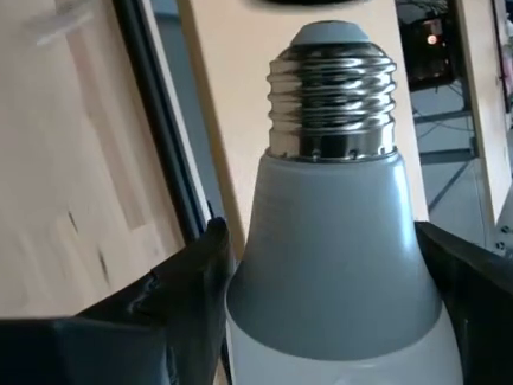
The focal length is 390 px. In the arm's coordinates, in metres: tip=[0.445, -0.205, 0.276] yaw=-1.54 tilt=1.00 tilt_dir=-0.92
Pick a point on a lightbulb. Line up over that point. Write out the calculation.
Lightbulb: pixel (333, 254)
Where the gripper would land: (4, 235)
Offset right in the picture ~ -0.023 m, ignoring height (the point only appears right of the landing spot because of the viewpoint)
Offset up in the picture ~ -0.002 m
Picture right, in the arm's axes = (cos(yaw), sin(yaw)) = (cos(-1.54), sin(-1.54)) = (0.031, -1.000)
Picture up, in the arm's axes = (-sin(yaw), cos(yaw)) = (1.000, 0.031)
Move = offset right * picture right + offset up * picture up = -0.023 * (0.031, -1.000) + (-0.002) * (1.000, 0.031) = (-0.003, 0.023) m
Target = tip + move = (0.445, -0.205) + (-0.003, 0.023) = (0.442, -0.182) m
Distance to move = sqrt((-0.003)**2 + 0.023**2) = 0.023 m
Lined up before the move (within 0.02 m)? 0.023 >= 0.02, so no
